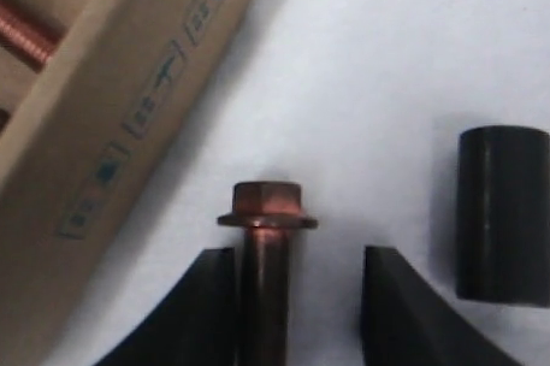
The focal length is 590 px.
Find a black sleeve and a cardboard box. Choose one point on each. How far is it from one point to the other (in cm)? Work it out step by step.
Black sleeve: at (504, 214), depth: about 11.6 cm
Cardboard box: at (112, 137), depth: about 10.8 cm
Gap in the image plane: about 7.5 cm
Depth gap = 11.6 - 10.8 = 0.8 cm
Total distance = sqrt(gap in the image plane^2 + depth gap^2) = sqrt(7.5^2 + 0.8^2) = 7.5 cm
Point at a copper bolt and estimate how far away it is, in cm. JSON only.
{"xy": [265, 293], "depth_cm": 11.4}
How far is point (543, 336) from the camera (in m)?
0.128
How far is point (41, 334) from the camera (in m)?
0.124
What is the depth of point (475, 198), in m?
0.117
